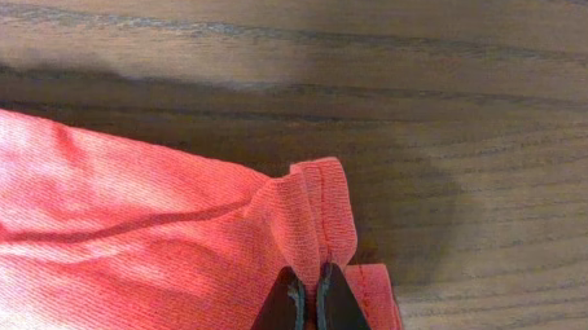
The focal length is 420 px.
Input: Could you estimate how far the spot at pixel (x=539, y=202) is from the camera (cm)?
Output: Close to 14.5 centimeters.
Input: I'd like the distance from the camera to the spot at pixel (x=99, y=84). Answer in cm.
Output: Approximately 14.4 centimeters.
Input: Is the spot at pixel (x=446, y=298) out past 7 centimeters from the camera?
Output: Yes
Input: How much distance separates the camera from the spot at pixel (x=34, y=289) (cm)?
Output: That's 13.0 centimeters.
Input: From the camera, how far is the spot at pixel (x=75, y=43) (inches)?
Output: Approximately 5.6 inches.
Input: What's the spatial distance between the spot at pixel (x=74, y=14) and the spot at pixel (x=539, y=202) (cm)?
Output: Looks like 17.2 centimeters.
